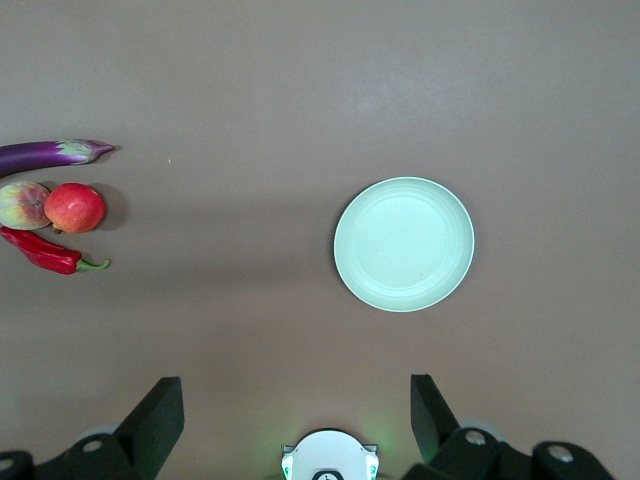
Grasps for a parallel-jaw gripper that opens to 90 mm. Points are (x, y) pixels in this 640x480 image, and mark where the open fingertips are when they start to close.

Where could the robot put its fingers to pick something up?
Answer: [[444, 232], [472, 217]]

